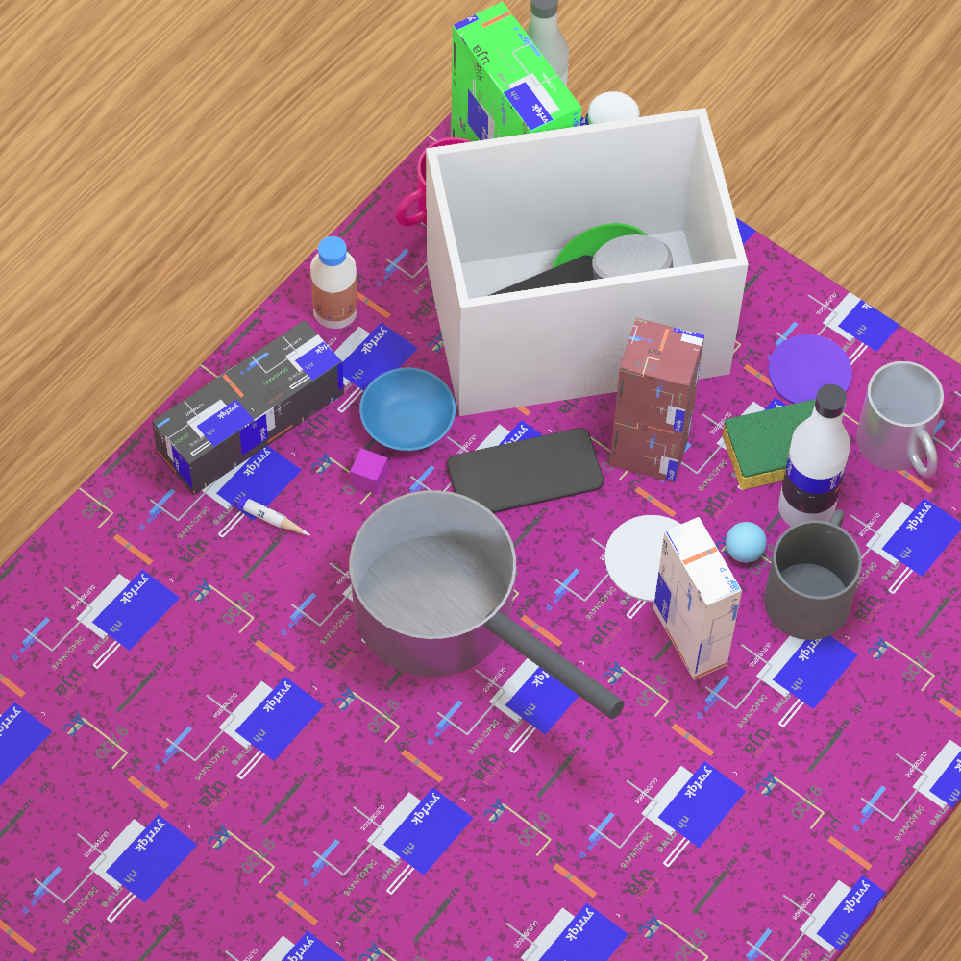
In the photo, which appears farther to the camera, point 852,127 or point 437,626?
point 852,127

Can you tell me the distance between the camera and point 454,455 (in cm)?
323.4

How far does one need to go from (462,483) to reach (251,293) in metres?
1.019

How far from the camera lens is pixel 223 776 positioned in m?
3.059

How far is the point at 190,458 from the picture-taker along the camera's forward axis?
3.156m

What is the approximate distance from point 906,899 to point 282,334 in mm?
1125

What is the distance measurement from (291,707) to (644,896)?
1.345ft

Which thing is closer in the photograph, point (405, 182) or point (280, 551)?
point (280, 551)

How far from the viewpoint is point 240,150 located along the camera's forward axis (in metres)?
4.270

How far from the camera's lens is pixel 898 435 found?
3175mm

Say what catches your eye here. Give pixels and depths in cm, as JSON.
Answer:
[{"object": "bowl", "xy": [407, 408], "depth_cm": 326.4}, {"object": "coaster", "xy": [808, 367], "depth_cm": 329.6}]

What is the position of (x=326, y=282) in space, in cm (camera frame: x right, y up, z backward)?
(-16.5, 21.3, -323.8)

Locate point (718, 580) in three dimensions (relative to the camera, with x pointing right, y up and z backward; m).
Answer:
(0.234, -0.099, -2.979)

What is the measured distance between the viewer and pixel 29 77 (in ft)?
14.194

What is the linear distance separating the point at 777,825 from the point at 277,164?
5.138 ft

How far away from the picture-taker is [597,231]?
3303 mm

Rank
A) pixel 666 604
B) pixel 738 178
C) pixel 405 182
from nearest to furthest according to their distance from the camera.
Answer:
pixel 666 604 → pixel 405 182 → pixel 738 178

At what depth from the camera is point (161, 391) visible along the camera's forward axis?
407.9 cm
